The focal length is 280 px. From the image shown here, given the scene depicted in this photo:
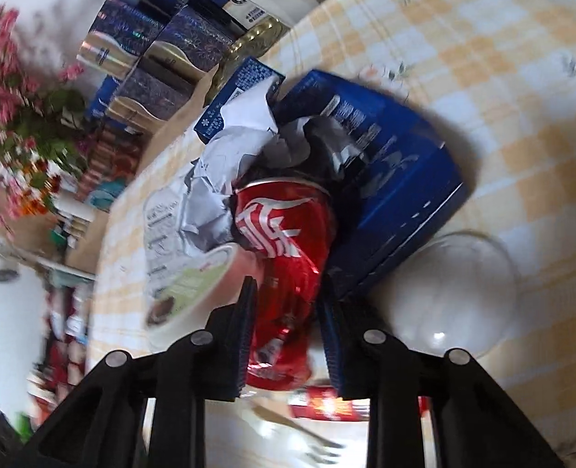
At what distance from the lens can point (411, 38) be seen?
0.625ft

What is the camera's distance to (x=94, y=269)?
1348 millimetres

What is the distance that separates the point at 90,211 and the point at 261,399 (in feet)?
4.020

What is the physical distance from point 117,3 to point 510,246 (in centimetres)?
71.6

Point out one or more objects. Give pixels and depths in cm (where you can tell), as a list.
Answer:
- clear dome lid (456, 293)
- blue box (378, 179): 12.8 cm

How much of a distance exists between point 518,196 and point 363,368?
12.5 centimetres

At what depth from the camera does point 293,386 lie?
0.113 m

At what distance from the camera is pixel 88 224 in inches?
43.85

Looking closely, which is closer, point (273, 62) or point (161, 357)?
point (161, 357)

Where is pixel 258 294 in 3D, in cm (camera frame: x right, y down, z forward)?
(-1.2, 2.5, 11.2)

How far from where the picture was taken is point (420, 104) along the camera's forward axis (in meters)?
0.170

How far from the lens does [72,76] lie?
21.14 inches

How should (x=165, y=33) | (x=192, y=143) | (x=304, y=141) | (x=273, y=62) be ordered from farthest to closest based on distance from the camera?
(x=165, y=33) → (x=192, y=143) → (x=273, y=62) → (x=304, y=141)

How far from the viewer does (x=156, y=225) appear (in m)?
0.245

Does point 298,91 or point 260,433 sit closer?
point 260,433

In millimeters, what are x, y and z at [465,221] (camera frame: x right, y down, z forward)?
(97, -5, 133)

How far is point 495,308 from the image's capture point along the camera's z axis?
0.109 metres
